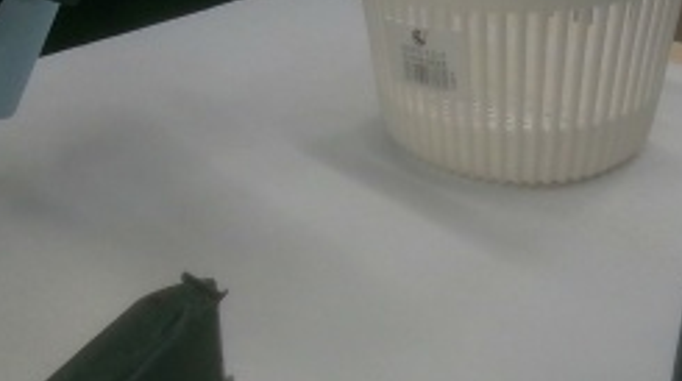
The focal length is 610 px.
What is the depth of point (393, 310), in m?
0.235
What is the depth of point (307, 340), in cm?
22.5
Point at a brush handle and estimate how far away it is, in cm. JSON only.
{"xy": [1, 57], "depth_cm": 28.4}
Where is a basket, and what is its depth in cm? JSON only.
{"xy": [521, 51], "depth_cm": 25.1}
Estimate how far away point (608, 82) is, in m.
0.261
